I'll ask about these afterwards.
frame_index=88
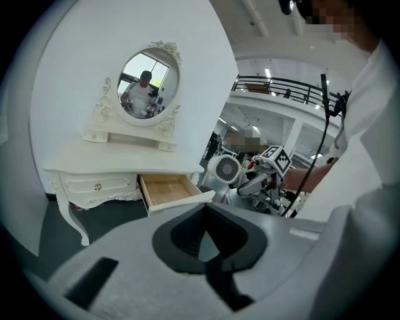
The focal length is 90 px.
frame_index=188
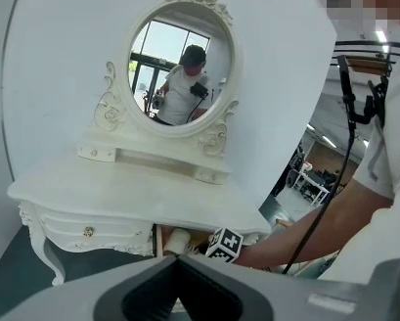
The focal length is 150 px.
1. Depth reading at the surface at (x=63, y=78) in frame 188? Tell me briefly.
I'd say 48.3 centimeters.
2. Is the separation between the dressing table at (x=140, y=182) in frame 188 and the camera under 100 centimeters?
yes
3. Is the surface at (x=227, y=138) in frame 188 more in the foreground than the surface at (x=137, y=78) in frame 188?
no
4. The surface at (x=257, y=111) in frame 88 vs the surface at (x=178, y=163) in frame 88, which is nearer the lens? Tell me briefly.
Pretty sure it's the surface at (x=178, y=163) in frame 88.
